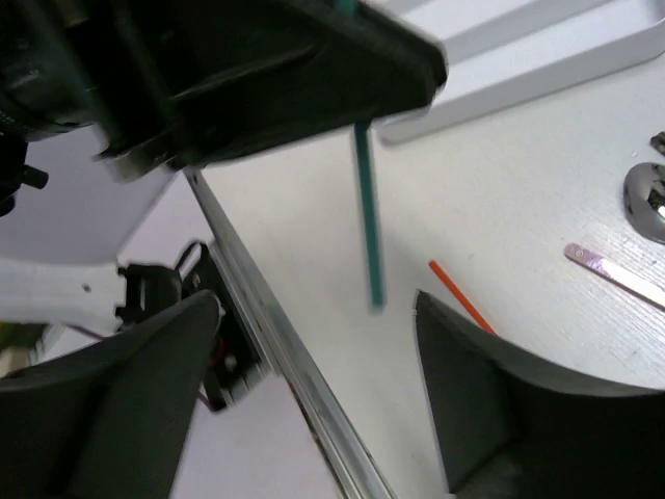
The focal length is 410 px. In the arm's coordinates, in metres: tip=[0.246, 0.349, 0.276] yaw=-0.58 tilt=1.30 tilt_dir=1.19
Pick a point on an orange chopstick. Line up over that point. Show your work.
Orange chopstick: at (434, 265)
Spot straight below the gripper: (498, 361)
Error right in the image ≈ -0.048 m
Error up in the image ≈ 0.095 m
Image right, in the arm's axes = (cos(yaw), sin(yaw)) = (cos(-0.58), sin(-0.58)) = (0.836, -0.548)
Image up, in the arm's axes = (-sin(yaw), cos(yaw)) = (0.548, 0.836)
Move = error right × image right + error up × image up = -0.048 × (0.836, -0.548) + 0.095 × (0.548, 0.836) = (0.012, 0.106) m
New position = tip + move = (0.246, 0.349) + (0.012, 0.106) = (0.258, 0.455) m
Distance to move = √(0.012² + 0.106²) = 0.107 m
Lined up already (within 0.02 m)? 0.107 ≥ 0.02, so no
